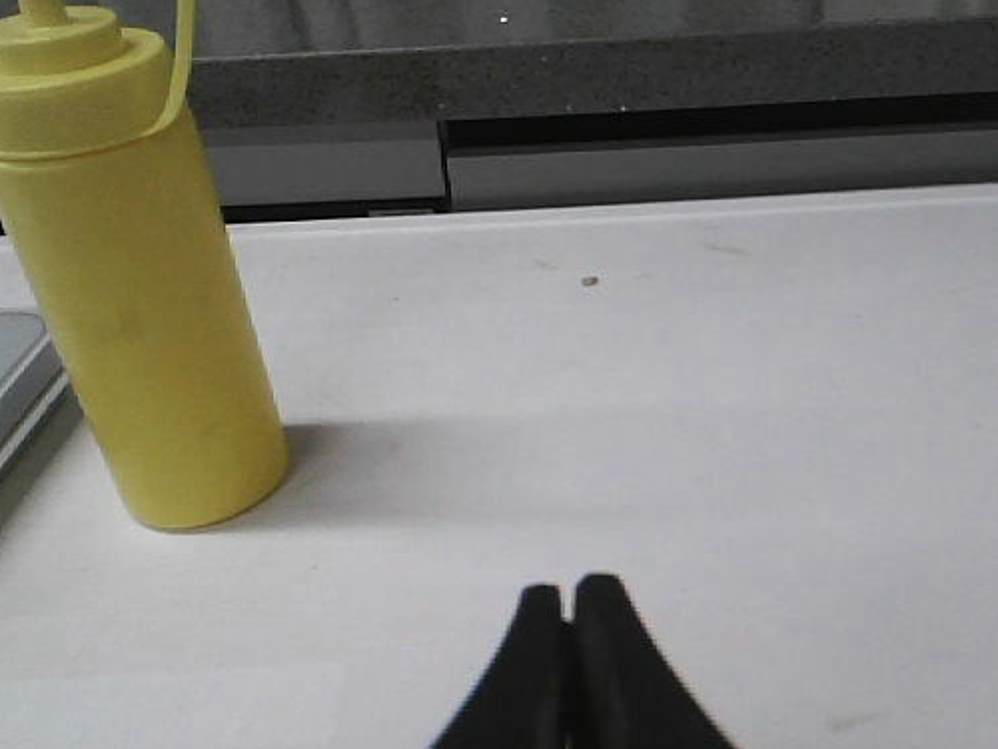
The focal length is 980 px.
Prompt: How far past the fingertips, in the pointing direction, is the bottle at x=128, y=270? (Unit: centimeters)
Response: Roughly 19 centimeters.

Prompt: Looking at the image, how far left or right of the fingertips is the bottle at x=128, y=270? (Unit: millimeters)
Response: Approximately 136 millimeters to the left.

